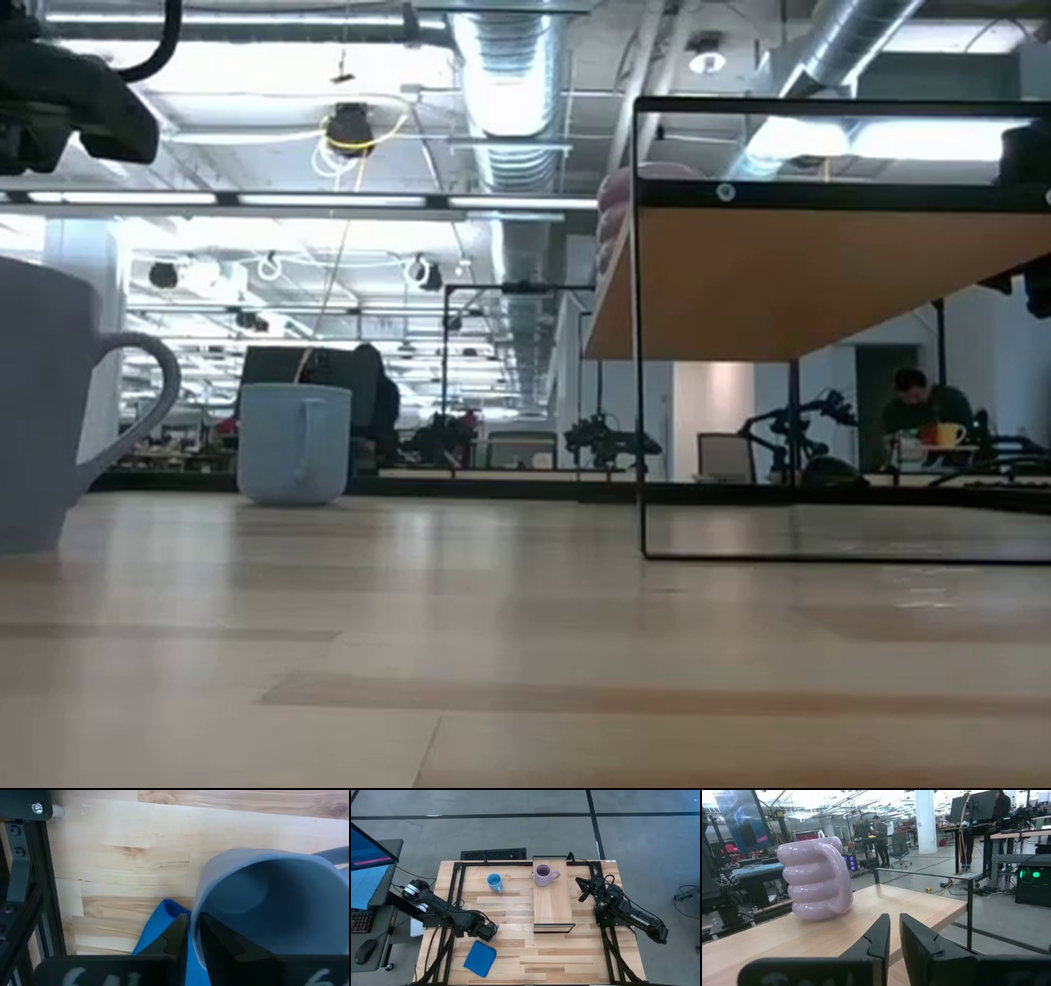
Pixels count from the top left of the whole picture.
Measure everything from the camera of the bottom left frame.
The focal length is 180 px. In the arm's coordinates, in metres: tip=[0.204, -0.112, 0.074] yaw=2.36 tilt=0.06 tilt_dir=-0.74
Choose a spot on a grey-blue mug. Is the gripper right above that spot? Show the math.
Grey-blue mug: at (273, 908)
Where the gripper would land: (190, 879)
Gap right in the picture: about 0.071 m
Gap up in the picture: about -0.012 m
Picture right, in the arm's axes = (cos(yaw), sin(yaw)) = (cos(2.36), sin(2.36)) = (-0.710, 0.704)
Picture up, in the arm's axes = (-sin(yaw), cos(yaw)) = (-0.704, -0.710)
Move = gap right * picture right + gap up * picture up = 0.071 * (-0.710, 0.704) + (-0.012) * (-0.704, -0.710) = (-0.042, 0.059) m
Goal = tip + move = (0.204, -0.112) + (-0.042, 0.059) = (0.162, -0.053) m
Distance to move = sqrt((-0.042)^2 + 0.059^2) = 0.072 m
Lined up (within 0.02 m)? 0.072 >= 0.02, so no
